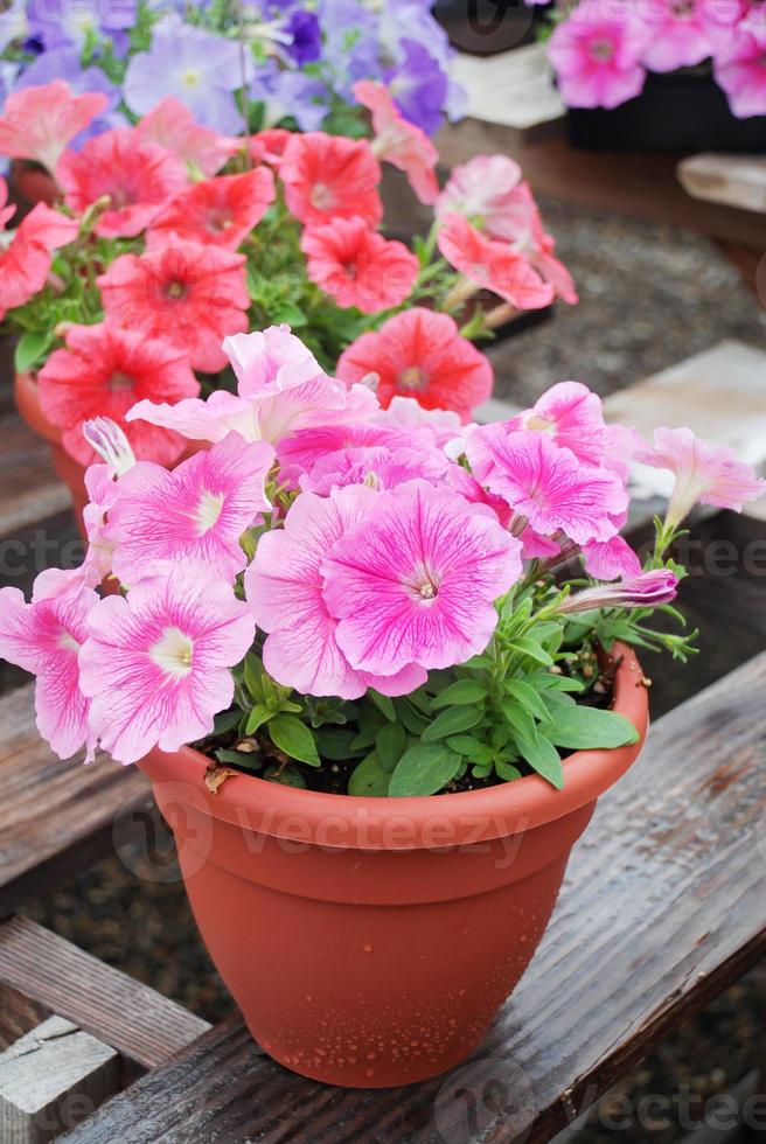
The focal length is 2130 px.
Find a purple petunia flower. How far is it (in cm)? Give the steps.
Location: (188, 75)
Opposite edges: (133, 56), (232, 92)
Apparent size = sqrt((232 - 133)^2 + (92 - 56)^2) = 105 px
Physical size: about 6.2 cm
Depth = focal length * physical size / apparent size = 2130 * 6.2 / 105 = 125.8 cm
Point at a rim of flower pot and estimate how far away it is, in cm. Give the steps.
Location: (413, 811)
Opposite edges: (175, 797), (634, 759)
Apparent size = sqrt((634 - 175)^2 + (797 - 759)^2) = 461 px
Physical size: about 17.5 cm
Depth = focal length * physical size / apparent size = 2130 * 17.5 / 461 = 80.9 cm
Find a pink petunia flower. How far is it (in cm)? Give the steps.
Location: (306, 604)
Opposite edges: (299, 496), (325, 695)
Apparent size = sqrt((325 - 299)^2 + (695 - 496)^2) = 201 px
Physical size: about 7.3 cm
Depth = focal length * physical size / apparent size = 2130 * 7.3 / 201 = 77.4 cm
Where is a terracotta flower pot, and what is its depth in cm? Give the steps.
Location: (380, 904)
Opposite edges: (208, 946), (635, 757)
Apparent size = sqrt((635 - 208)^2 + (946 - 757)^2) = 467 px
Physical size: about 18.4 cm
Depth = focal length * physical size / apparent size = 2130 * 18.4 / 467 = 83.9 cm
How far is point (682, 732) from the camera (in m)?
1.09
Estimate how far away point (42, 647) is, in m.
0.82
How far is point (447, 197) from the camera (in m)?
1.20
